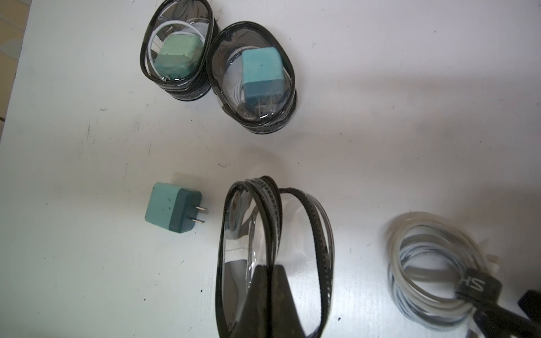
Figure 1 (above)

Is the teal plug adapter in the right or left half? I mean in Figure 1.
Left
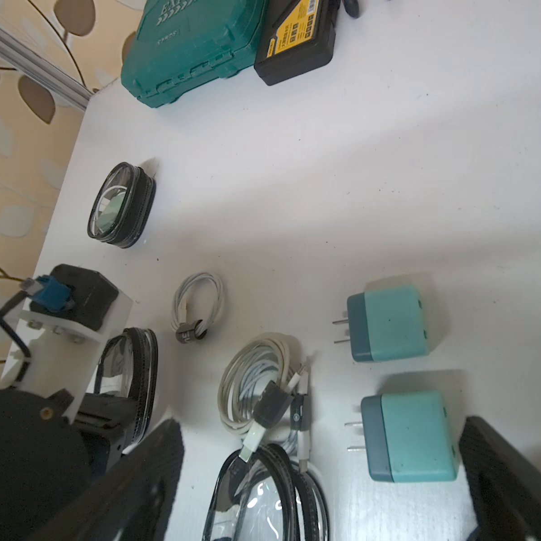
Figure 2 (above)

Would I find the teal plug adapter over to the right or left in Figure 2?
Right
